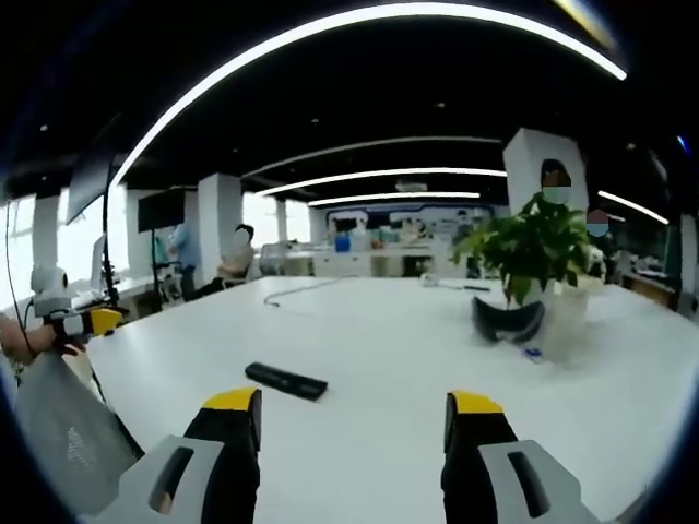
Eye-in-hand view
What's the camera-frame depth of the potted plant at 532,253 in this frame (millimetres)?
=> 363 millimetres
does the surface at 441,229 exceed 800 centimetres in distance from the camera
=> no
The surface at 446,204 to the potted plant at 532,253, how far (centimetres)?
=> 482.0 centimetres
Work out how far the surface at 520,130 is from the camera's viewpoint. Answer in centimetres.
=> 190.8 centimetres
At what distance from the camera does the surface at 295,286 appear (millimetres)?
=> 1070 millimetres
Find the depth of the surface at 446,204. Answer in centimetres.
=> 455.7 centimetres
